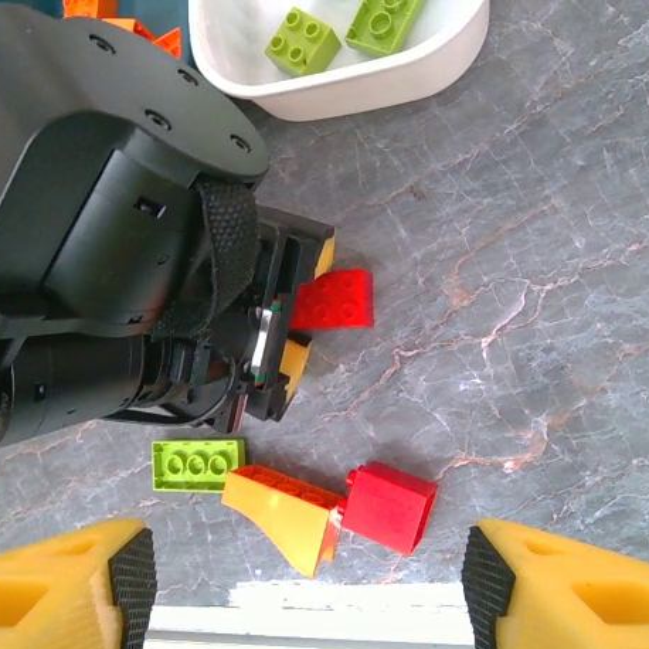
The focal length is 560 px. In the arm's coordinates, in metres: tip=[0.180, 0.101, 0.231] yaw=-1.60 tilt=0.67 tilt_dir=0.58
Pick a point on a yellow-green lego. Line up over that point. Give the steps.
Yellow-green lego: pixel (189, 466)
Going straight down, the gripper lands at: (478, 432)
Offset right in the picture ≈ -0.173 m
Offset up in the picture ≈ -0.027 m
Picture right, in the arm's axes = (cos(yaw), sin(yaw)) = (cos(-1.60), sin(-1.60)) = (-0.029, -1.000)
Picture up, in the arm's axes = (-sin(yaw), cos(yaw)) = (1.000, -0.029)
Move = offset right * picture right + offset up * picture up = -0.173 * (-0.029, -1.000) + (-0.027) * (1.000, -0.029) = (-0.022, 0.174) m
New position = tip + move = (0.180, 0.101) + (-0.022, 0.174) = (0.158, 0.275) m
Length of the move = sqrt((-0.022)^2 + 0.174^2) = 0.175 m
Lined up to begin with (within 0.02 m)? 0.175 >= 0.02, so no
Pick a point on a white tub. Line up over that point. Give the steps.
White tub: pixel (233, 31)
Going straight down, the gripper lands at: (478, 432)
Offset right in the picture ≈ -0.132 m
Offset up in the picture ≈ 0.237 m
Picture right, in the arm's axes = (cos(yaw), sin(yaw)) = (cos(-1.60), sin(-1.60)) = (-0.029, -1.000)
Picture up, in the arm's axes = (-sin(yaw), cos(yaw)) = (1.000, -0.029)
Move = offset right * picture right + offset up * picture up = -0.132 * (-0.029, -1.000) + 0.237 * (1.000, -0.029) = (0.241, 0.125) m
New position = tip + move = (0.180, 0.101) + (0.241, 0.125) = (0.421, 0.226) m
Length of the move = sqrt(0.241^2 + 0.125^2) = 0.271 m
Lined up to begin with (within 0.02 m)? 0.271 >= 0.02, so no
